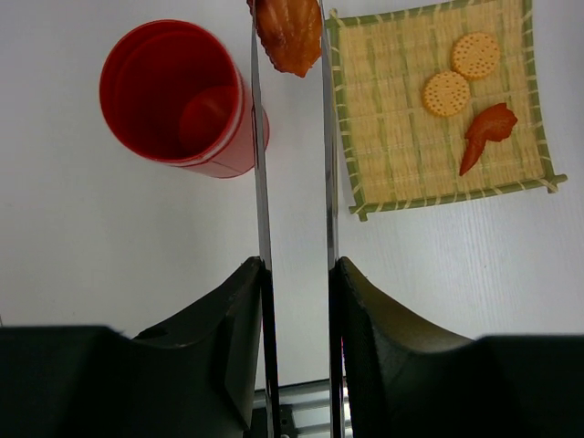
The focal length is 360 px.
Determine the physical width of the yellow dotted slice near (475,52).
=> About 4.8 centimetres.
How far is the food near (288,25) located from the yellow dotted slice near (475,52)?
=> About 32.4 centimetres.
Give me the range from the camera to the food near (288,25).
=> About 12.6 centimetres.
